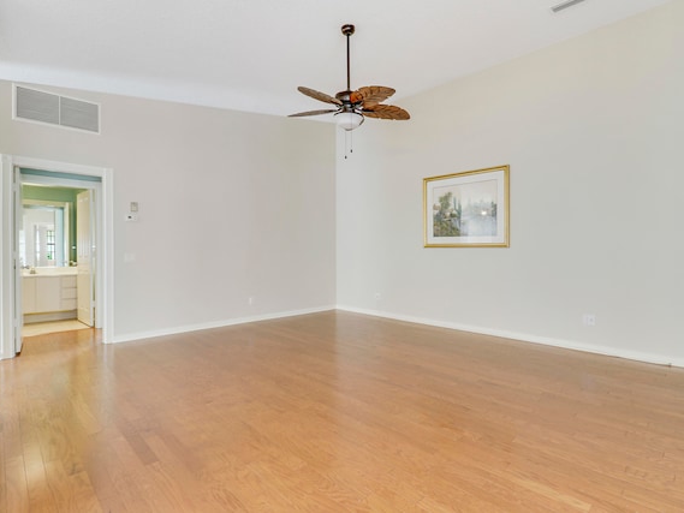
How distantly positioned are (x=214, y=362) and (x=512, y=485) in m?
3.13

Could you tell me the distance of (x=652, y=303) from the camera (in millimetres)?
3766

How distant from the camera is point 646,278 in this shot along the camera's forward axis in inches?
150

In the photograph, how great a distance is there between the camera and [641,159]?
3.81 metres

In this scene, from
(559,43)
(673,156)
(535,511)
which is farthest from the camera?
(559,43)

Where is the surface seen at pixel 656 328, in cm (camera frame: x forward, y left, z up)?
(375, -314, -72)

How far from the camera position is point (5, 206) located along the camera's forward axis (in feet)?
14.4

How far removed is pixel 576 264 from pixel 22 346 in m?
6.68

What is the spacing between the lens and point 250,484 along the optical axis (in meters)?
2.01

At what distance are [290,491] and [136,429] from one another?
1309 millimetres

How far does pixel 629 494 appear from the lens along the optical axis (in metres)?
1.82

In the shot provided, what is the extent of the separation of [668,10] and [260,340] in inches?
221

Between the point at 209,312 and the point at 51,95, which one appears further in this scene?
the point at 209,312

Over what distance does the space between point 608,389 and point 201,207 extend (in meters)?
5.35

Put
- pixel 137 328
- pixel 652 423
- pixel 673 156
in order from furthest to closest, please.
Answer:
pixel 137 328 > pixel 673 156 > pixel 652 423

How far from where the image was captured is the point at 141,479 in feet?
6.77

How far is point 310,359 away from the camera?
13.7ft

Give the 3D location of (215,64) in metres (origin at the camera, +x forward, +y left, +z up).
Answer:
(4.73, 1.51, 2.31)

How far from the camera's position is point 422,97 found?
581cm

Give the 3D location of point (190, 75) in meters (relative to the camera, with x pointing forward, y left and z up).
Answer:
(5.01, 1.92, 2.31)

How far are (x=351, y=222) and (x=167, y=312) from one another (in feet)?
10.9

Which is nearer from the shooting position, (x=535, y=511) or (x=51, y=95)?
(x=535, y=511)

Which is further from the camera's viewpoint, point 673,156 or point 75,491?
point 673,156
